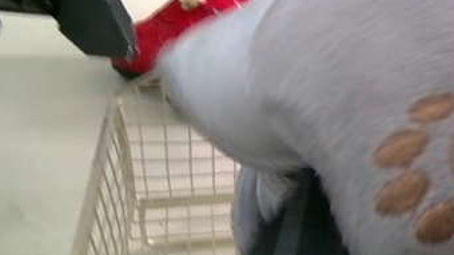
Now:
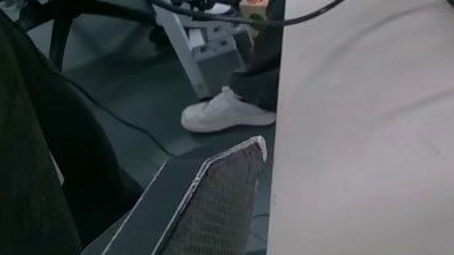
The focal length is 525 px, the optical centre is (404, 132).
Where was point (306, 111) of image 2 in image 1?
out of view
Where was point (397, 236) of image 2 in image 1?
out of view
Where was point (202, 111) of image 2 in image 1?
out of view
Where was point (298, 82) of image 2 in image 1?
out of view
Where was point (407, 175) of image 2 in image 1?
out of view
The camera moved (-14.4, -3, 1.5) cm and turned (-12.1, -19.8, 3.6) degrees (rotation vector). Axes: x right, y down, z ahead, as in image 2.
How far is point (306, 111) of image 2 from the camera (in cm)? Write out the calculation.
In image 1: out of view, so can't triangulate
Estimated depth: about 43.0 cm
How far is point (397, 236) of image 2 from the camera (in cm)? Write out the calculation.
In image 1: out of view, so can't triangulate
Estimated depth: about 34.1 cm
